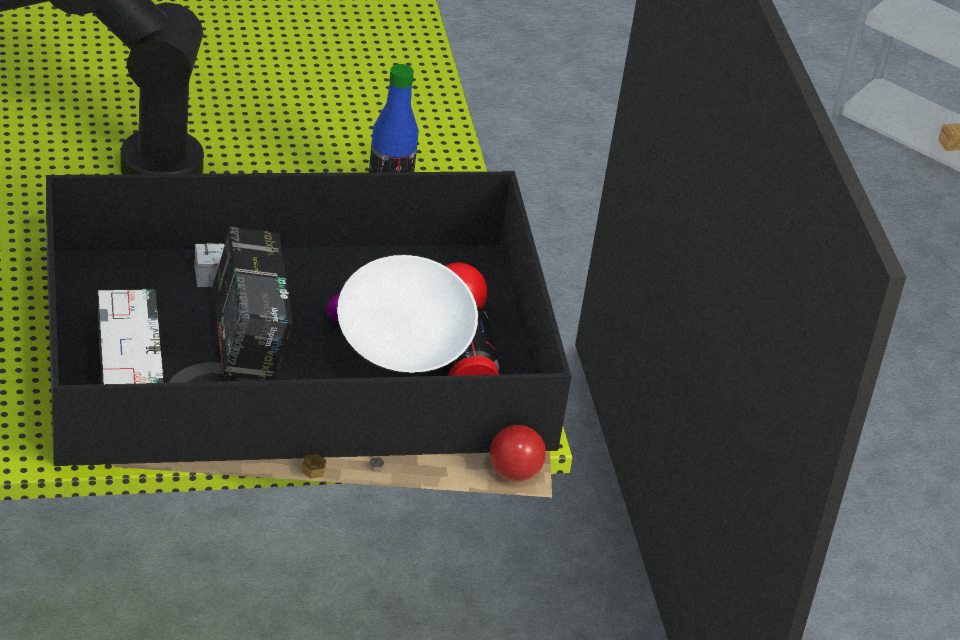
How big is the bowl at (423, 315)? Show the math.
True span ≈ 17.0 cm
Edges: (338, 307), (477, 321)
Apparent span = √((477 − 338)² + (321 − 307)²) = 140 px
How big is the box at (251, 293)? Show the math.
True span ≈ 19.3 cm
Edges: (244, 229), (261, 379)
Apparent span = √((261 − 244)² + (379 − 229)²) = 151 px
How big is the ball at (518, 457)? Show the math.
True span ≈ 6.6 cm
Edges: (518, 425), (518, 481)
Apparent span = 481 − 425 = 56 px
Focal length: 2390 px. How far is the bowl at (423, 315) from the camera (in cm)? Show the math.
Depth = focal length × true span ÷ apparent span = 2390 × 17.0 ÷ 140 = 290.2 cm
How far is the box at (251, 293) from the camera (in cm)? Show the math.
Depth = focal length × true span ÷ apparent span = 2390 × 19.3 ÷ 151 = 305.5 cm
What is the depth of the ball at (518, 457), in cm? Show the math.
Depth = focal length × true span ÷ apparent span = 2390 × 6.6 ÷ 56 = 281.7 cm
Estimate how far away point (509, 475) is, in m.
2.800
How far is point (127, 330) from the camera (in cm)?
285.2
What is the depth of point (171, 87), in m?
3.073
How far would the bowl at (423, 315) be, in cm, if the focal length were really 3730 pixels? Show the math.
Depth = focal length × true span ÷ apparent span = 3730 × 17.0 ÷ 140 = 452.9 cm
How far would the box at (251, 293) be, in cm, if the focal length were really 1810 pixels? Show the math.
Depth = focal length × true span ÷ apparent span = 1810 × 19.3 ÷ 151 = 231.3 cm
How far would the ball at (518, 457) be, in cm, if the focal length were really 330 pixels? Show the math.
Depth = focal length × true span ÷ apparent span = 330 × 6.6 ÷ 56 = 38.9 cm
